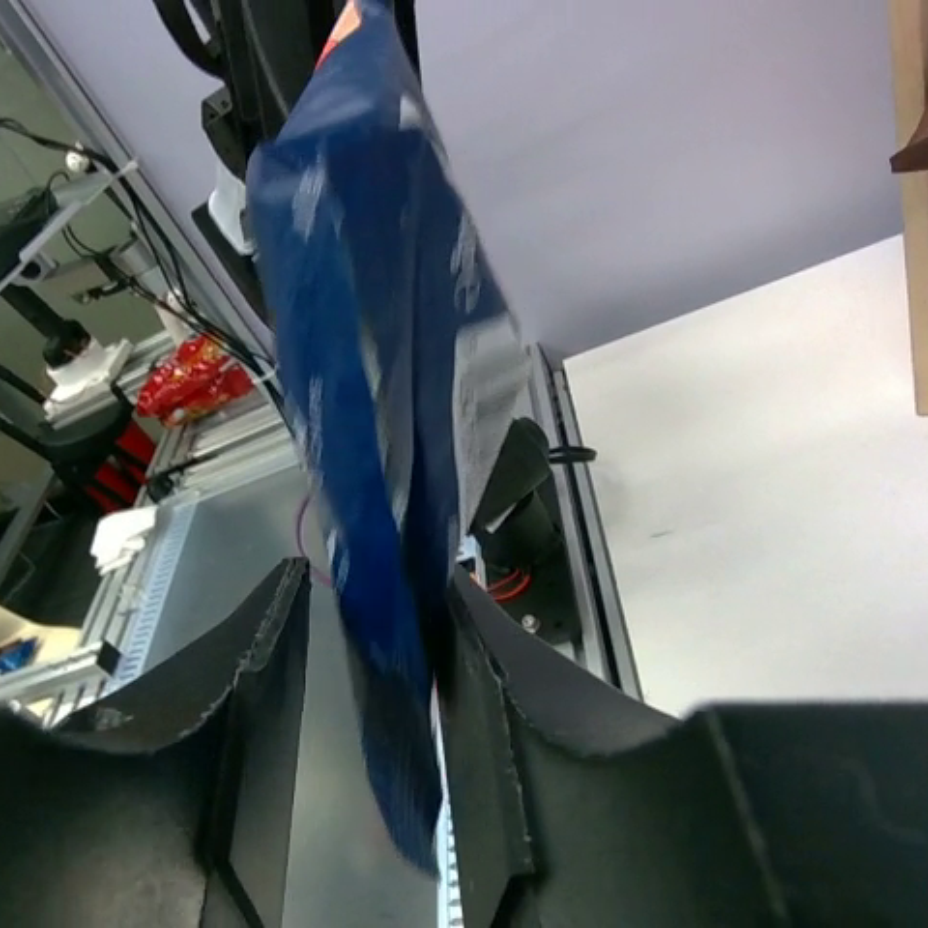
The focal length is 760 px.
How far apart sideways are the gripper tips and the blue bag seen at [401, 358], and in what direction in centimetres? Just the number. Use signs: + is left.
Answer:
-0.5
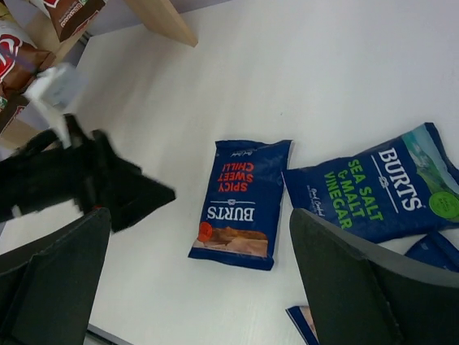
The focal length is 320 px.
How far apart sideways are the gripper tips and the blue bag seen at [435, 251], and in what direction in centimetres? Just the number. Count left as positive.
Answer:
-25.3
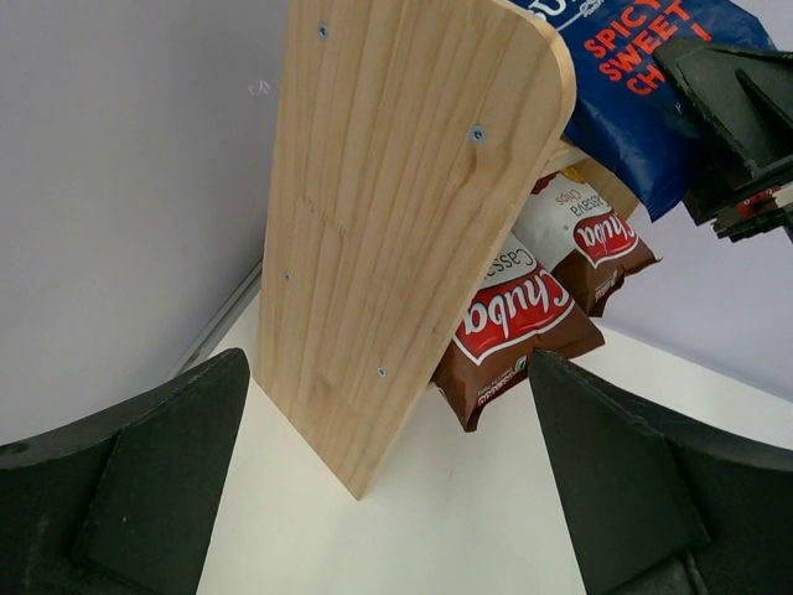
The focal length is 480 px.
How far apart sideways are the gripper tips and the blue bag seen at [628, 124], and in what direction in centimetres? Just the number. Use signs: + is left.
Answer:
-11.9
